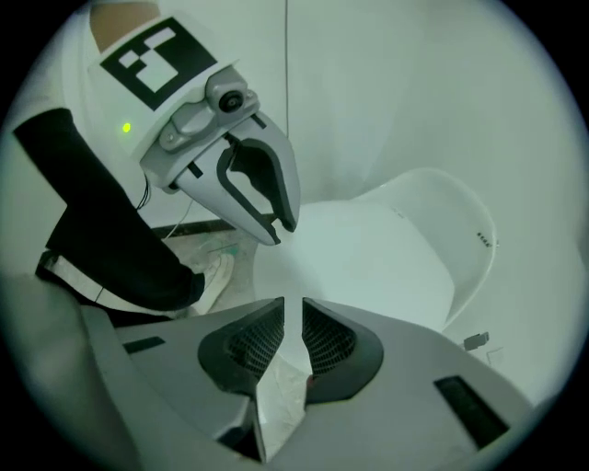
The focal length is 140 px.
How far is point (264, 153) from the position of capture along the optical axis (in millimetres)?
113

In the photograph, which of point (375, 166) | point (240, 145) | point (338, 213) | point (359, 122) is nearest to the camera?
point (240, 145)

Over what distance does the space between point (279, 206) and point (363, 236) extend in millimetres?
233

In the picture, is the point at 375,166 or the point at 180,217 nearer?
the point at 180,217

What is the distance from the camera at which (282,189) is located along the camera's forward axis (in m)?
0.122

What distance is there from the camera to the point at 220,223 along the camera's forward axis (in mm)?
674

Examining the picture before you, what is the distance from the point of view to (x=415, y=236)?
299mm

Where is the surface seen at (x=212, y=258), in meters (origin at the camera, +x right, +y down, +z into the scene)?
(-0.392, 0.130, 0.601)

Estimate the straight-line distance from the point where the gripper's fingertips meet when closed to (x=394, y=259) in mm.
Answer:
266

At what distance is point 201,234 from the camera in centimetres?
66.6

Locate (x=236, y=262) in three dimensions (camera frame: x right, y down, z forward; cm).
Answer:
(-27.2, 14.7, 62.5)

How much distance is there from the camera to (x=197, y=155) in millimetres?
83

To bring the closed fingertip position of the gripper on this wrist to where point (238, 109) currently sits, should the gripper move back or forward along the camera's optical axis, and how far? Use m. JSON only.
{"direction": "back", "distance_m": 0.024}

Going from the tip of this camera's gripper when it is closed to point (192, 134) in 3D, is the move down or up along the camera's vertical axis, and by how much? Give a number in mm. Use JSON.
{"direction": "up", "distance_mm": 120}

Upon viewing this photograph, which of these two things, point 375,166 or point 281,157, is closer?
point 281,157

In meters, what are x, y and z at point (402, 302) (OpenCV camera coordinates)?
(0.199, 0.130, 0.203)

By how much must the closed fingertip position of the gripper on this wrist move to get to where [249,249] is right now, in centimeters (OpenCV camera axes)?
(-22.0, 3.9, 57.9)

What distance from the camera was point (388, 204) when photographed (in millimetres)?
369

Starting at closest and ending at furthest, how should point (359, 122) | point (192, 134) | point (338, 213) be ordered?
point (192, 134), point (338, 213), point (359, 122)

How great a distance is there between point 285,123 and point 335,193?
0.503 meters

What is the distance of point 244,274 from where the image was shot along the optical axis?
601 mm

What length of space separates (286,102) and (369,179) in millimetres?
684

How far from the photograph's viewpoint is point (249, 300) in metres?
0.544

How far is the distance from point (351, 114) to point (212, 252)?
35.79 inches

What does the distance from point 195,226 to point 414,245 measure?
2.873 feet

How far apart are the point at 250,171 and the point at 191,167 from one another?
0.245 ft

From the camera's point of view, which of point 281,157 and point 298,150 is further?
point 298,150
